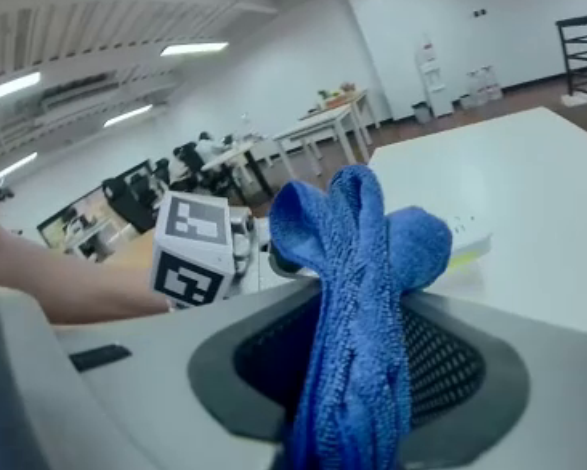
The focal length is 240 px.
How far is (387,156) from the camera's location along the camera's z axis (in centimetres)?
70.2

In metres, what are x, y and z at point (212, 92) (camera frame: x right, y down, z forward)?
(-1.936, -2.955, 4.723)

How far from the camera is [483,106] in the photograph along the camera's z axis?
2480 millimetres

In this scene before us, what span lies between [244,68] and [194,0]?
7.050 feet

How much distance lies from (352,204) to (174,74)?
6.61 meters

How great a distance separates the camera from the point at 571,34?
1100mm

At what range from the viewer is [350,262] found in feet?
0.31

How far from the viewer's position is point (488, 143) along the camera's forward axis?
456 millimetres

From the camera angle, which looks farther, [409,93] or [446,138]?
[409,93]

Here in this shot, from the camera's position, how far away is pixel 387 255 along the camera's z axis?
3.54 inches

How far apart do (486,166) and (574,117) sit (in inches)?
13.44

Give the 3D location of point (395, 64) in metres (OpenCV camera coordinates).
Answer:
(1.538, -2.669, 2.930)

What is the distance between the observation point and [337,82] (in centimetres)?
358.7

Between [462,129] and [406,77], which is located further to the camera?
[406,77]

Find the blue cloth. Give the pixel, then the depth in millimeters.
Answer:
(358,300), 90 millimeters

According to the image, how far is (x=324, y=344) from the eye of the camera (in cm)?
9.0

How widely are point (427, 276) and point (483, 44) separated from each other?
14.390ft

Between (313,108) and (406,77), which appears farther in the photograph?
(313,108)
